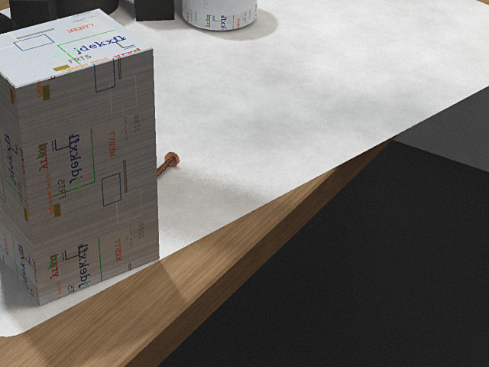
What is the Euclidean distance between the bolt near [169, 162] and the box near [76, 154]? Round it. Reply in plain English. The straight-line distance between the bolt near [169, 162] and the box near [76, 154] is 7 inches.
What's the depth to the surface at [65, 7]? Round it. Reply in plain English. Measured from the camera, the surface at [65, 7] is 41 inches away.
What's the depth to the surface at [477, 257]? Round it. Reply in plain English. Measured from the camera, the surface at [477, 257] is 86 inches away.
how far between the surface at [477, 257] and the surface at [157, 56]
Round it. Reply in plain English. From the surface at [477, 257] to the surface at [157, 56] it is 53 inches.
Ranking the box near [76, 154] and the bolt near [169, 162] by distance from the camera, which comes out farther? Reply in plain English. Of the box near [76, 154] and the bolt near [169, 162], the camera is farther from the bolt.
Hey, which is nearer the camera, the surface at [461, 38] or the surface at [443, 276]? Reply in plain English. Between the surface at [443, 276] and the surface at [461, 38], the nearer to the camera turns out to be the surface at [461, 38].
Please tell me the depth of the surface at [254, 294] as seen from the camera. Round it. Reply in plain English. The distance between the lens and the surface at [254, 294] is 81 inches.
